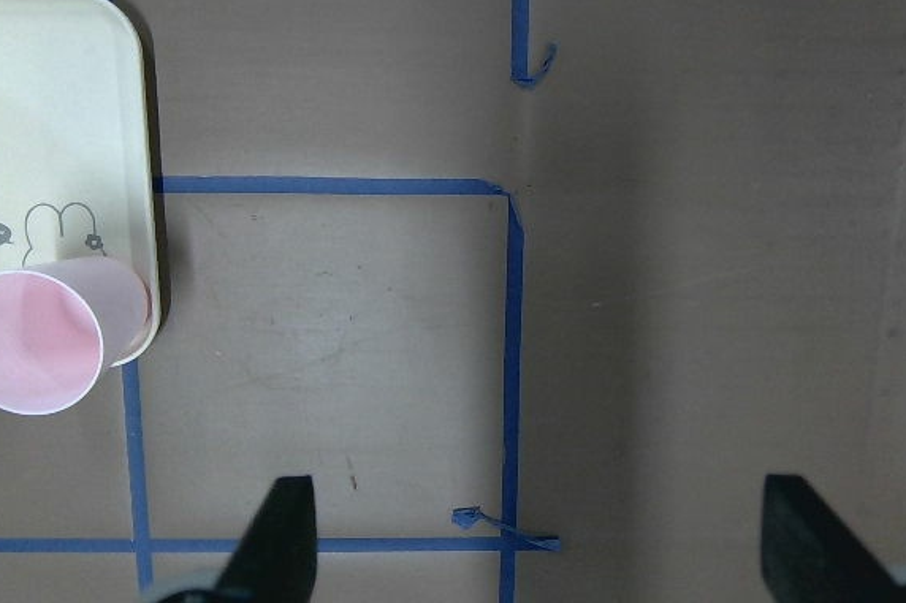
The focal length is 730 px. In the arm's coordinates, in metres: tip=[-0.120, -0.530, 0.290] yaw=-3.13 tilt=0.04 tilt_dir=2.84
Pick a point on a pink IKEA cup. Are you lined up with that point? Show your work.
Pink IKEA cup: pixel (57, 322)
Spot straight below the gripper: (493, 258)
Gap right in the image ≈ -0.264 m
Gap up in the image ≈ -0.029 m
Image right, in the arm's axes = (cos(yaw), sin(yaw)) = (cos(-3.13), sin(-3.13)) = (-1.000, -0.012)
Image up, in the arm's axes = (-sin(yaw), cos(yaw)) = (0.012, -1.000)
Move = gap right · image right + gap up · image up = -0.264 · (-1.000, -0.012) + (-0.029) · (0.012, -1.000) = (0.264, 0.032) m
New position = tip + move = (-0.120, -0.530) + (0.264, 0.032) = (0.144, -0.498) m
Distance to move = √(0.264² + 0.032²) = 0.266 m
Lined up (within 0.02 m)? 0.266 ≥ 0.02, so no
